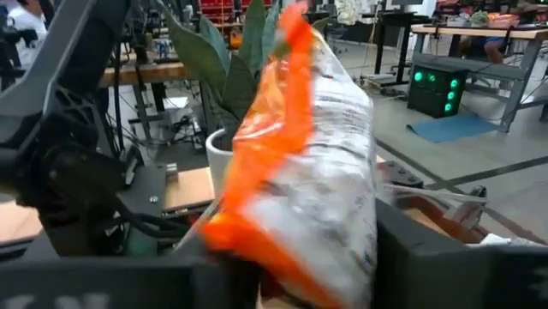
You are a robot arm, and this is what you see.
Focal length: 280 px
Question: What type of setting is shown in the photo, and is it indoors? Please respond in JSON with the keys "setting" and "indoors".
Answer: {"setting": "workshop or laboratory", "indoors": true}

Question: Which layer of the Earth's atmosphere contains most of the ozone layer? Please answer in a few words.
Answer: The stratosphere

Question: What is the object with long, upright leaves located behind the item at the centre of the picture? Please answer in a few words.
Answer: A potted plant

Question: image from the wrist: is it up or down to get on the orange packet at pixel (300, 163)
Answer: As shown by the wrist cam, the gripper reaches the orange packet at pixel (300, 163) in aim by moving up.

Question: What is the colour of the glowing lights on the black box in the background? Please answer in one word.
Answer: Green

